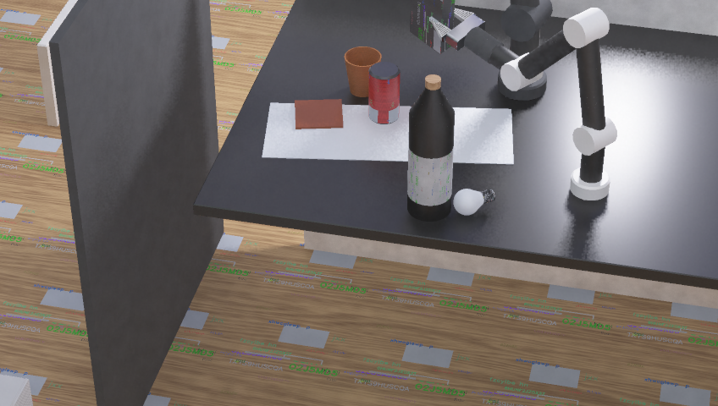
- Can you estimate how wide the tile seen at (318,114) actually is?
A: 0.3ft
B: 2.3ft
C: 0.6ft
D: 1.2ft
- A
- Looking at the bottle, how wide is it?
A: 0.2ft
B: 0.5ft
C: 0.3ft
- C
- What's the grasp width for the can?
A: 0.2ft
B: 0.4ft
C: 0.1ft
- A
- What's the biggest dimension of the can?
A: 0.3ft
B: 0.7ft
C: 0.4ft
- C
